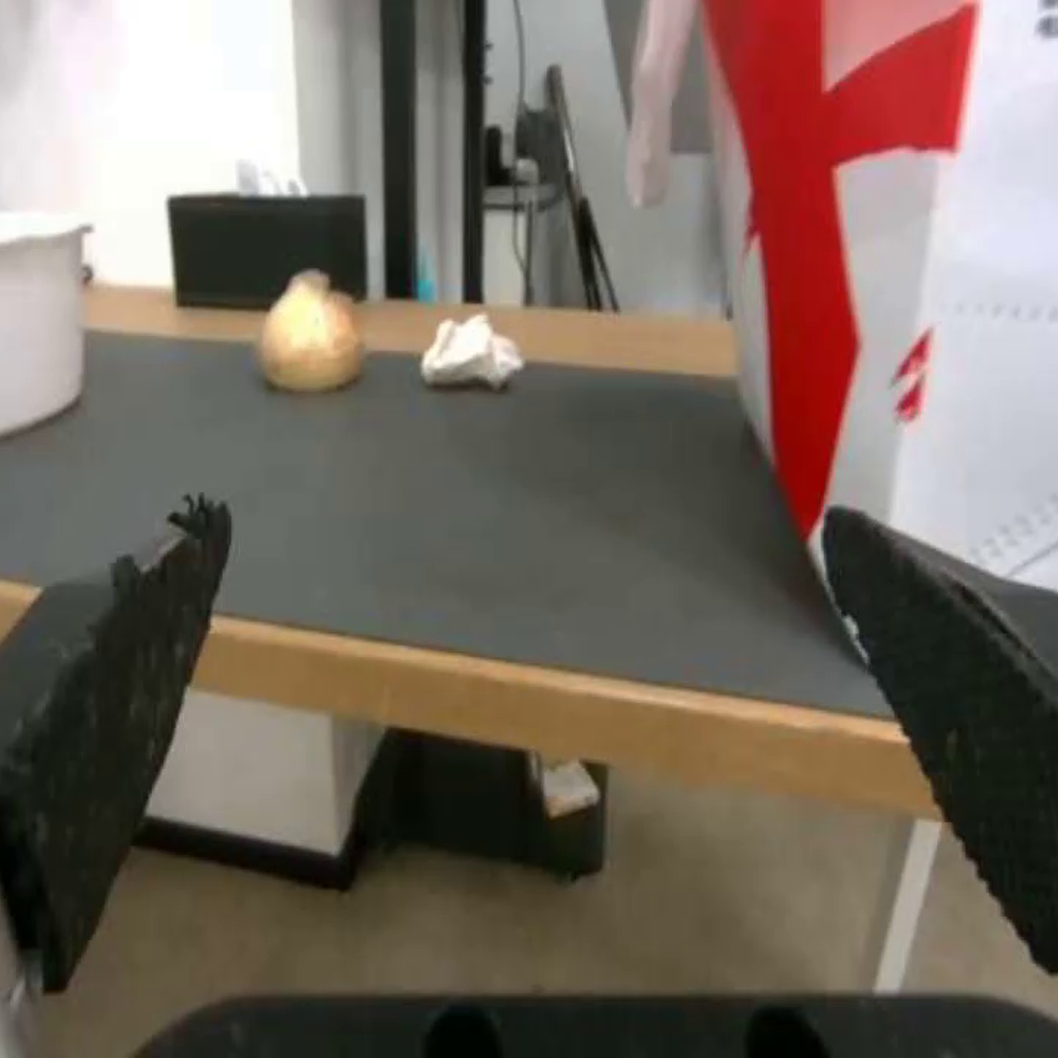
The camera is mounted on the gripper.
Query: How big is the tissue along its longest side?
Options: 2.0 in | 2.9 in
Result: 2.9 in
Query: For a two-finger grasp, how wide is the tissue?
Options: 1.2 in | 2.0 in
Result: 2.0 in
Query: Which is the more distant of the cream bag near (310, 336) and the takeout bag near (1017, 291)?
Options: the cream bag | the takeout bag
Result: the cream bag
Query: I'd like the distance from the camera to the tissue.
Options: 8.2 in | 21.4 in | 13.2 in
Result: 21.4 in
